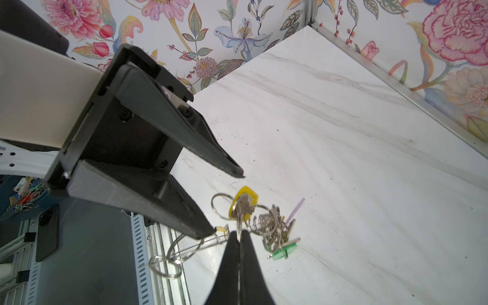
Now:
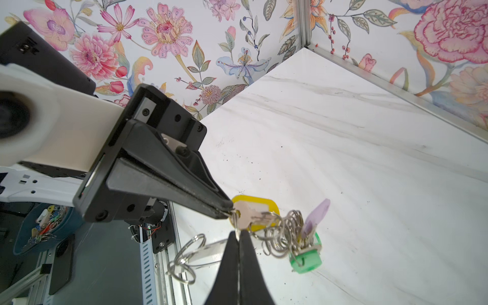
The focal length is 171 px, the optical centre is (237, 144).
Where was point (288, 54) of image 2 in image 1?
[290, 31]
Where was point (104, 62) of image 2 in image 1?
[85, 17]
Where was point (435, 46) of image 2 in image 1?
[439, 42]
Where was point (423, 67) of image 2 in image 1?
[423, 62]
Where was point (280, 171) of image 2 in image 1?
[275, 154]
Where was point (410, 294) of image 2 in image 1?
[379, 268]
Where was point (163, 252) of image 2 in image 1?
[155, 225]
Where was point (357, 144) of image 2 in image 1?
[350, 134]
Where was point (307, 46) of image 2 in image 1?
[311, 24]
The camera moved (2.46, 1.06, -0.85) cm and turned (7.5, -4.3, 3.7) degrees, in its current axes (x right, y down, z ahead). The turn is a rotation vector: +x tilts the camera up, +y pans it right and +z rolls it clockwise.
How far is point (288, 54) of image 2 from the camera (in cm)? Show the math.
In image 1: (290, 31)
Lens distortion: small, but non-square pixels can throw off triangulation
Depth by eye ≈ 75.5 cm
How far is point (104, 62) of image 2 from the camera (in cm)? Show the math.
In image 1: (85, 17)
Lens distortion: small, but non-square pixels can throw off triangulation
Depth by eye ≈ 50.3 cm
